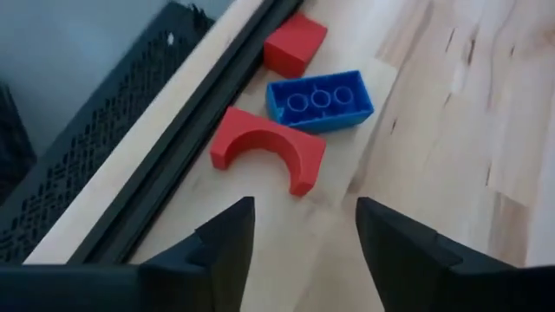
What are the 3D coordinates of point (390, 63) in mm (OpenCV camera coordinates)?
(89, -77, 225)

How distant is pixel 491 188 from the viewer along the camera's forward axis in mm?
203

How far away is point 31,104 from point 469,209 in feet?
4.401

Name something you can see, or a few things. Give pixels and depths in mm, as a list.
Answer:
- red arch (274, 133): 160 mm

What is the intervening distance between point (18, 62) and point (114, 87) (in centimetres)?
95.4

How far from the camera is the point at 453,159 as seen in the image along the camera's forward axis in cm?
20.6

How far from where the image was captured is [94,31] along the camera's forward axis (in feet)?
3.746

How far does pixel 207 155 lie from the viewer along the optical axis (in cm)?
17.8

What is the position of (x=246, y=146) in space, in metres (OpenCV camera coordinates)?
(-0.021, -0.007, 0.176)

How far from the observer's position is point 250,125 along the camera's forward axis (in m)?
0.158

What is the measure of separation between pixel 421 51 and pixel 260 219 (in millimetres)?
194

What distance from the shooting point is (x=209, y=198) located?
0.171 metres

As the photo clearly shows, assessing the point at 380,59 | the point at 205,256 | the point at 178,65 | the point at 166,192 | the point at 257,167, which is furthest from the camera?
the point at 178,65

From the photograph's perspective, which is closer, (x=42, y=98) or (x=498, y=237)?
(x=498, y=237)

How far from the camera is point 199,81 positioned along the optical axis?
7.19 inches

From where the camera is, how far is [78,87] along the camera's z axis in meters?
1.058

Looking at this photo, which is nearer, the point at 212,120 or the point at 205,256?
the point at 205,256

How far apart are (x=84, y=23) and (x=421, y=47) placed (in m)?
1.379
